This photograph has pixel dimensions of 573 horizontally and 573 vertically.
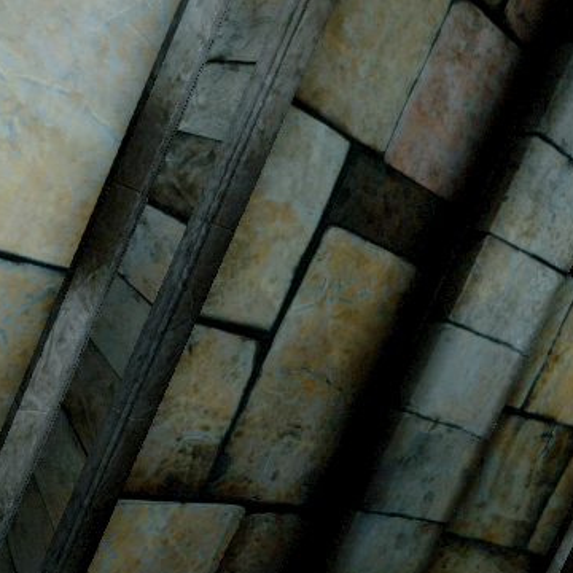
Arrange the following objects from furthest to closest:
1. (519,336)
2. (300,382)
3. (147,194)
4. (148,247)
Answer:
1. (519,336)
2. (300,382)
3. (148,247)
4. (147,194)

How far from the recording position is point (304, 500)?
1.94m

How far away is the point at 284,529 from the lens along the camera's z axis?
6.35ft

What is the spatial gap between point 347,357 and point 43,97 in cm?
124

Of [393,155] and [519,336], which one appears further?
[519,336]

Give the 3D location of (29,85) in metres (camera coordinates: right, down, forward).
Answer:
(-0.51, -0.41, 1.03)

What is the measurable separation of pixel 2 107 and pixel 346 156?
0.94 m

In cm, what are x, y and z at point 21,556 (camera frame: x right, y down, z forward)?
(-79, 81, 157)

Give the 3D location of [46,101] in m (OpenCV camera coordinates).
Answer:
(-0.49, -0.38, 1.06)

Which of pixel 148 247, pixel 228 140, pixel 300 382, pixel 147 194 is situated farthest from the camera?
pixel 300 382

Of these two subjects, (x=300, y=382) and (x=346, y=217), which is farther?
(x=300, y=382)

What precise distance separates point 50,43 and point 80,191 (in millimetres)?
306

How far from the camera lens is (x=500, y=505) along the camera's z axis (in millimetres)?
2348

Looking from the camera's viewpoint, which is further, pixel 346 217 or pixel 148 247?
pixel 346 217

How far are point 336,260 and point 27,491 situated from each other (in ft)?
4.05

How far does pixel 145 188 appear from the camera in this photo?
4.07 feet

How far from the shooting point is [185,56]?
1.17 m

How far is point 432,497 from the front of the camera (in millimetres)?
2033

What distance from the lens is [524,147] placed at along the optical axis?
180cm

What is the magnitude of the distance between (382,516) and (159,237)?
4.43 feet

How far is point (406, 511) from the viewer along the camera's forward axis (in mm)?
2000

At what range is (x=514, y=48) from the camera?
1.79 m

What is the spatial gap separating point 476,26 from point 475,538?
2.16 metres
